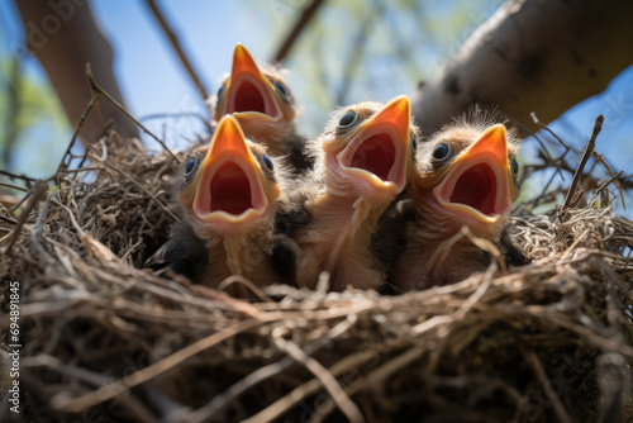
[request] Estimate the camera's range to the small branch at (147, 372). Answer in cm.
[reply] 28
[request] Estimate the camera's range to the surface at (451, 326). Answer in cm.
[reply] 30
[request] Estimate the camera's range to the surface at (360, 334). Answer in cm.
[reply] 31
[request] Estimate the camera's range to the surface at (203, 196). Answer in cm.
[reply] 39
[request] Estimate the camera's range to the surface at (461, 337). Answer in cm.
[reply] 31
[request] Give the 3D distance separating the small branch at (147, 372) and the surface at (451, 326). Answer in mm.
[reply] 117
